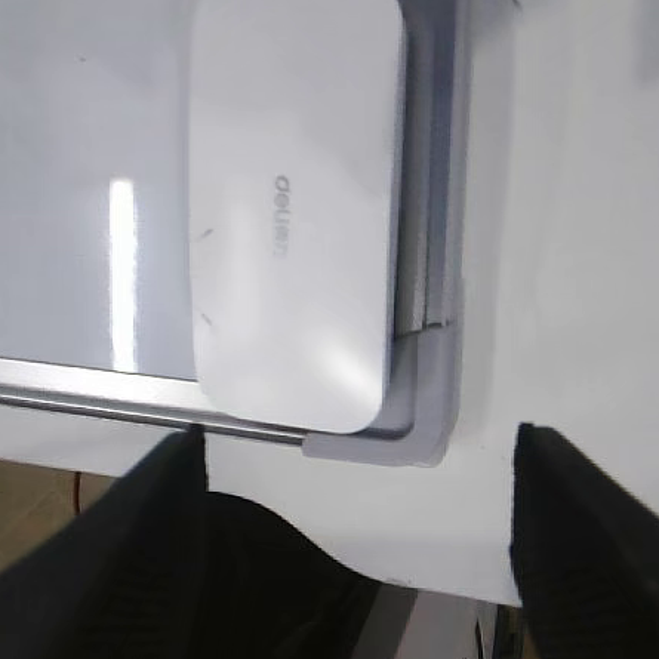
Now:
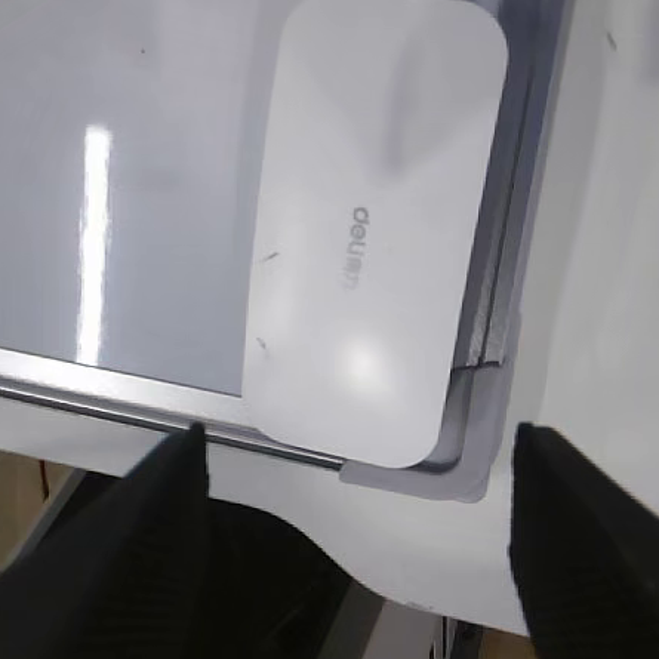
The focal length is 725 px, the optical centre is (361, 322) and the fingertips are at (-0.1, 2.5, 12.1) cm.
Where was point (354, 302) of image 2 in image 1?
[287, 271]
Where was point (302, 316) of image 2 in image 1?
[241, 289]
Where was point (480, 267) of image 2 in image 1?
[413, 231]
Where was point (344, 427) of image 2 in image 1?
[294, 397]
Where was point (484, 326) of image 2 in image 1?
[423, 289]
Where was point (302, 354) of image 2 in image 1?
[246, 328]
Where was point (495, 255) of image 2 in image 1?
[426, 216]
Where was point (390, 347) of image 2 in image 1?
[327, 313]
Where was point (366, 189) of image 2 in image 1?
[282, 158]
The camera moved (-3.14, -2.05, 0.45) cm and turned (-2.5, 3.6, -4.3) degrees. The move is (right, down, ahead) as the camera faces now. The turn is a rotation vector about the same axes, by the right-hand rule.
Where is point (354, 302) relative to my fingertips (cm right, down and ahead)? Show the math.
In image 1: (287, 271)
Lens distortion: small
With the camera's turn undone = (287, 271) rotated by (2.5, -3.6, 4.3) degrees = (246, 231)
Shift in x = 246 - 354 = -108 px
Pixels from centre = 246 - 361 = -115 px
Depth = (focal length * move right - pixels from centre * move ahead) / shift = (725 * (-3.14) - (-115) * 0.45) / (-108) = (-2276.5 - (-51.75)) / (-108) = -2224.75 / (-108) = 20.6 cm
Right of the camera = (x - centre x) * depth / focal length = (354 - 361) * 20.6 / 725 = -0.2 cm
Down from the camera = (y - centre y) * depth / focal length = (302 - 322) * 20.6 / 725 = -0.6 cm
From the fingertips = (right, down, depth) - fingertips = (-0.2, -0.6, 20.6) - (-0.1, 2.5, 12.1) = (-0.1, -3.1, 8.5) cm
Between the fingers? no
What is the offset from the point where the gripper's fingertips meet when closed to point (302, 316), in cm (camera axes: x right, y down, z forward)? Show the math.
In image 1: (241, 289)
Lens distortion: small
With the camera's turn undone = (241, 289) rotated by (2.5, -3.6, 4.3) degrees = (197, 246)
Shift in x = 197 - 302 = -105 px
Pixels from centre = 197 - 361 = -164 px
Depth = (focal length * move right - pixels from centre * move ahead) / shift = (725 * (-3.14) - (-164) * 0.45) / (-105) = (-2276.5 - (-73.8)) / (-105) = -2202.7 / (-105) = 21.0 cm
Right of the camera = (x - centre x) * depth / focal length = (302 - 361) * 21.0 / 725 = -1.7 cm
Down from the camera = (y - centre y) * depth / focal length = (316 - 322) * 21.0 / 725 = -0.2 cm
From the fingertips = (right, down, depth) - fingertips = (-1.7, -0.2, 21.0) - (-0.1, 2.5, 12.1) = (-1.6, -2.7, 8.9) cm
Between the fingers? no
